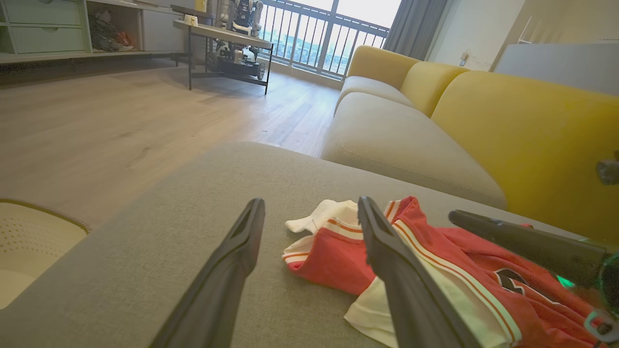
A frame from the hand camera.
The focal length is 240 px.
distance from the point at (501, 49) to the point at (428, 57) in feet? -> 4.3 feet
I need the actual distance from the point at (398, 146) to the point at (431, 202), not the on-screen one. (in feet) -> 1.1 feet
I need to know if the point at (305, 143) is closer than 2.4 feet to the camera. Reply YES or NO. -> NO
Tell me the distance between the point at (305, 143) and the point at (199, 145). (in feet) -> 1.9 feet
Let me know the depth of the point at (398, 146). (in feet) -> 2.4 feet
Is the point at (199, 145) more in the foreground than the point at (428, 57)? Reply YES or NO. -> YES
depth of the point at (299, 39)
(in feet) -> 10.0 feet
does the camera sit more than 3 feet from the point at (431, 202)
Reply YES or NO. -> NO
